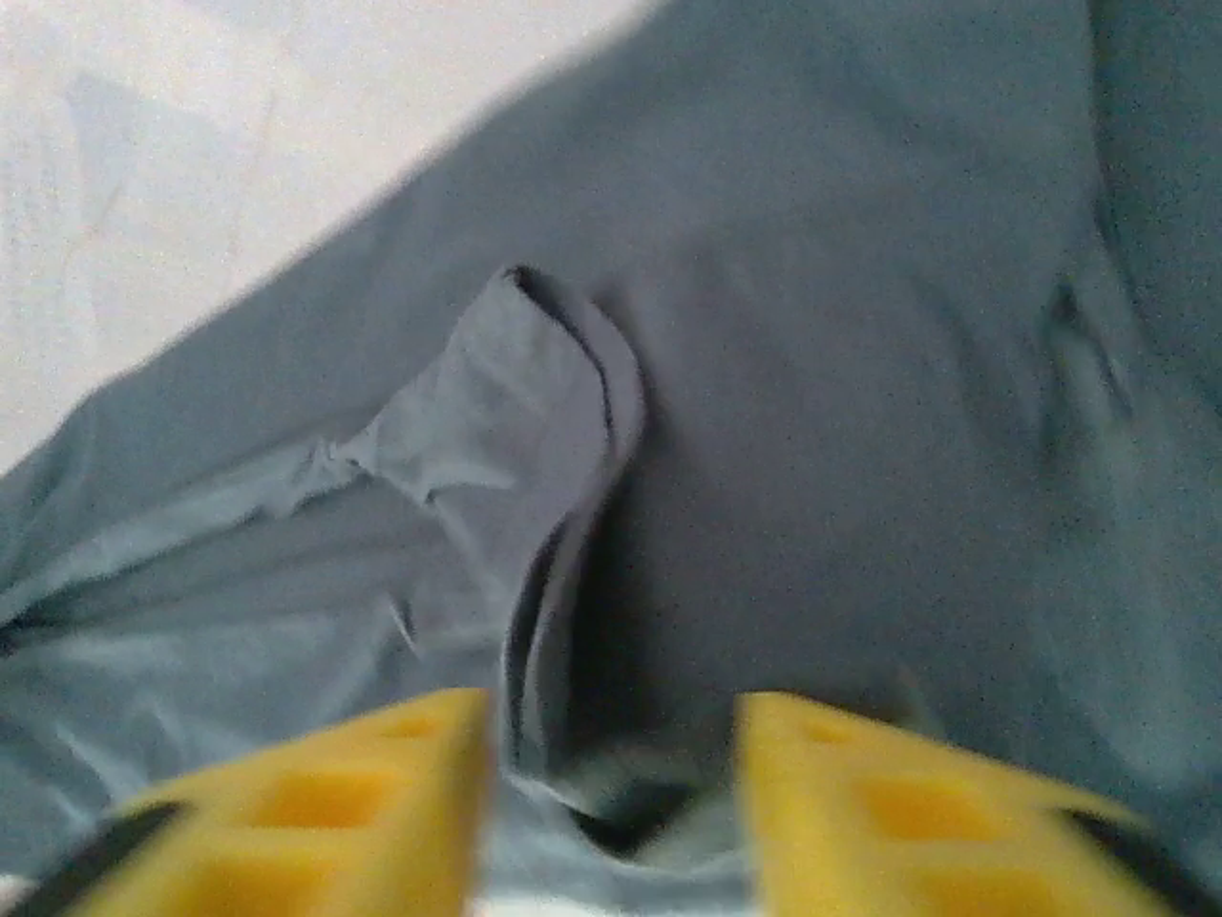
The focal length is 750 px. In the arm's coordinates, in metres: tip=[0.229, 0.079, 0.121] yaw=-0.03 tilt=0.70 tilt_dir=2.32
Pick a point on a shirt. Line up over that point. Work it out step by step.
Shirt: pixel (556, 440)
Going straight down, the gripper lands at: (839, 598)
Offset right in the image: about -0.083 m
Offset up in the image: about 0.041 m
Image right, in the arm's axes = (cos(yaw), sin(yaw)) = (cos(-0.03), sin(-0.03)) = (1.000, -0.030)
Image up, in the arm's axes = (-sin(yaw), cos(yaw)) = (0.030, 1.000)
Move = offset right * image right + offset up * image up = -0.083 * (1.000, -0.030) + 0.041 * (0.030, 1.000) = (-0.082, 0.043) m
New position = tip + move = (0.229, 0.079) + (-0.082, 0.043) = (0.147, 0.122) m
Distance to move = sqrt((-0.082)^2 + 0.043^2) = 0.093 m
Lined up before moving (within 0.02 m)? 0.093 >= 0.02, so no
